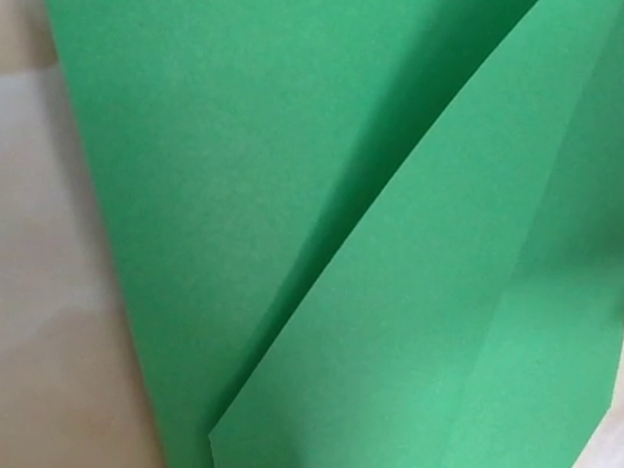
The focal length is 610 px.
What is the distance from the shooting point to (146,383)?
7.9 centimetres

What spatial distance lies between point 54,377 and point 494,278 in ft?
0.24

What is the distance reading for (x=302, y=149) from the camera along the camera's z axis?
8.2 cm

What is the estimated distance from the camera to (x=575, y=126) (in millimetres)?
107

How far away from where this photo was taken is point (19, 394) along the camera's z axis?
0.07m

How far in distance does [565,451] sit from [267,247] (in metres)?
0.09

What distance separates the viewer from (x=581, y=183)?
0.11 meters

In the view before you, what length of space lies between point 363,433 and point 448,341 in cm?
2.1

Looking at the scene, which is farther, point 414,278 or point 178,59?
point 414,278

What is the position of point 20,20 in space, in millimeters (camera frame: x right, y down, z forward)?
(-31, -23, 63)

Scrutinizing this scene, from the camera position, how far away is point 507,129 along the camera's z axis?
100 millimetres

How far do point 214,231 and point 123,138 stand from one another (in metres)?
0.02

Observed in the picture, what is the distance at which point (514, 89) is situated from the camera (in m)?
0.10

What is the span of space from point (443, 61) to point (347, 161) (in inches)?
0.78

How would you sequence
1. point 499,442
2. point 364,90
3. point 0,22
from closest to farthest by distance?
1. point 0,22
2. point 364,90
3. point 499,442

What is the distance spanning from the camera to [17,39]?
6.3 cm

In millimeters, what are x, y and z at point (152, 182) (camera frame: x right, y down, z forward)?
(-19, -6, 73)

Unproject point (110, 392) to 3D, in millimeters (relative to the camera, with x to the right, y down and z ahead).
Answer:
(-27, 21, 79)

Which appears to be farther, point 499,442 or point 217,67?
point 499,442

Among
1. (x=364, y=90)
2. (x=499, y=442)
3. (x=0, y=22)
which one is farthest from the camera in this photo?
(x=499, y=442)

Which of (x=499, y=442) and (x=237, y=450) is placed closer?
(x=237, y=450)

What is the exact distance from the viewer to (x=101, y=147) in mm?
69

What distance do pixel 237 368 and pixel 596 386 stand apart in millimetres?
84
